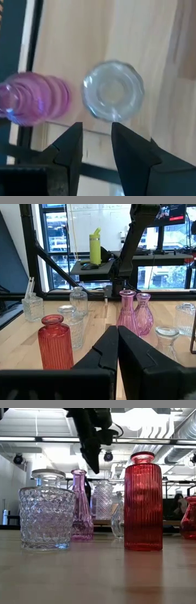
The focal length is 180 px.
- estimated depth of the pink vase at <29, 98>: 17 cm
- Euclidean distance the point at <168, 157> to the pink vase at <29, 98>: 14 cm
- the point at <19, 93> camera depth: 15 cm
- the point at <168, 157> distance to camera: 7 cm
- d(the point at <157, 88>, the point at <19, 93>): 19 cm
